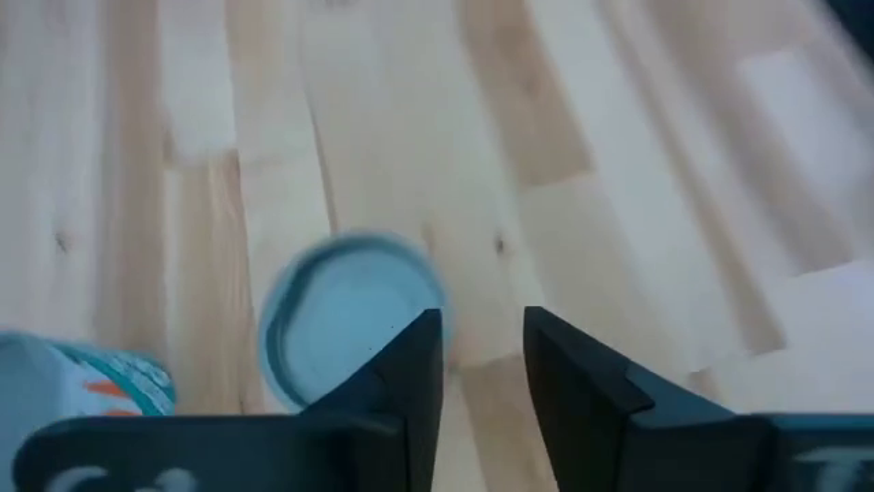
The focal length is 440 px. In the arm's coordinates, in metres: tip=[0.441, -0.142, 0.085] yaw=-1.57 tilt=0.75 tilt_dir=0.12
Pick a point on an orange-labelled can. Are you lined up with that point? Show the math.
Orange-labelled can: pixel (115, 388)
Spot straight below the gripper: (488, 372)
Offset right in the image ≈ -0.143 m
Offset up in the image ≈ -0.010 m
Image right, in the arm's axes = (cos(yaw), sin(yaw)) = (cos(-1.57), sin(-1.57)) = (0.001, -1.000)
Image up, in the arm's axes = (-sin(yaw), cos(yaw)) = (1.000, 0.001)
Move = offset right × image right + offset up × image up = -0.143 × (0.001, -1.000) + (-0.010) × (1.000, 0.001) = (-0.010, 0.143) m
Target = tip + move = (0.441, -0.142) + (-0.010, 0.143) = (0.431, 0.001) m
Distance to move = √((-0.010)² + 0.143²) = 0.143 m
Lined up (within 0.02 m)? 0.143 ≥ 0.02, so no
